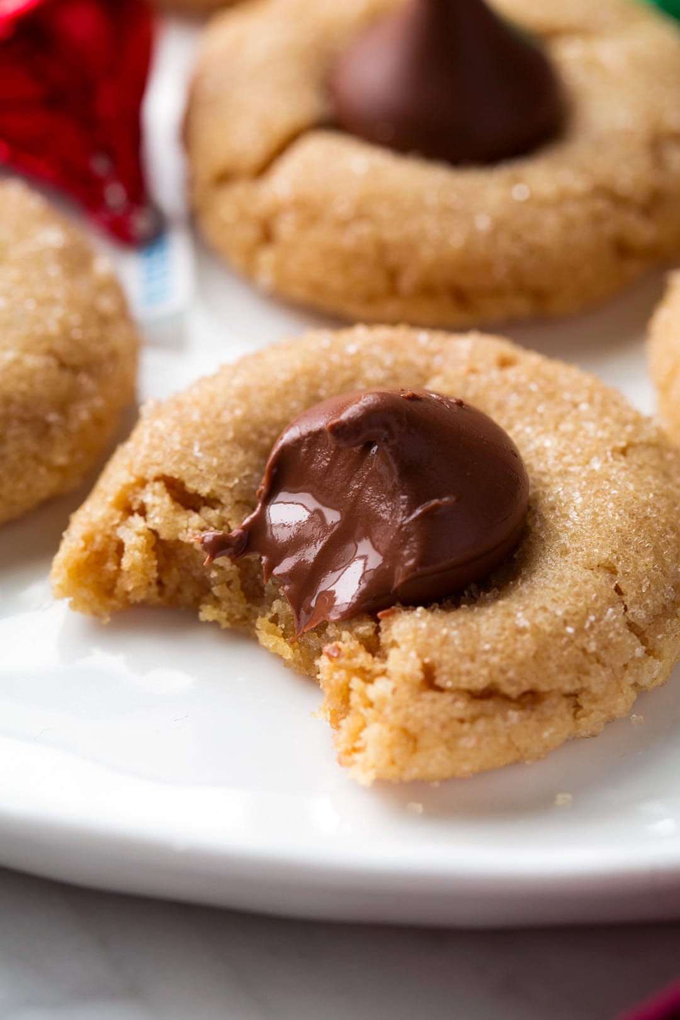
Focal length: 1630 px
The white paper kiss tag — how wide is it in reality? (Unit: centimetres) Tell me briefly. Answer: Probably around 0.9 centimetres.
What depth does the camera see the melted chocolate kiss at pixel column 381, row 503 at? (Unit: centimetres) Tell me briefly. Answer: Somewhere near 12.7 centimetres.
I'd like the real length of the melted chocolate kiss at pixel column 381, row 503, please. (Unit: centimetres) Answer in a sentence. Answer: That's around 2.6 centimetres.
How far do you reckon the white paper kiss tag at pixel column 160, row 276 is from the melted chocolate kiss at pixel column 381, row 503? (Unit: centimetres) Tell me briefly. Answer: ~5.6 centimetres
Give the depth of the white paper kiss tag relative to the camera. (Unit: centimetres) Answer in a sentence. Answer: Its depth is about 17.2 centimetres.
